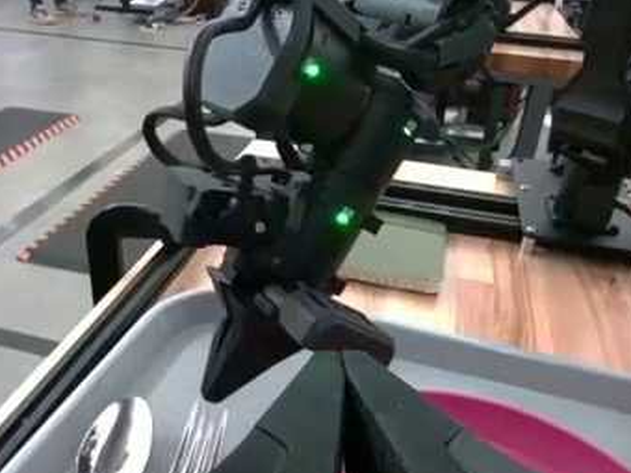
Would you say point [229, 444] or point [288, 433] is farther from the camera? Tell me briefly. Point [229, 444], it's more distant.
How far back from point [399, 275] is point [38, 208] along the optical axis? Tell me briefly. Depth difference is 1.91 meters.
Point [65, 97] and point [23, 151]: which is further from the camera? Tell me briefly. It would be point [65, 97].
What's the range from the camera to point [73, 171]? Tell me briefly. The camera is 2.78 meters from point [73, 171].
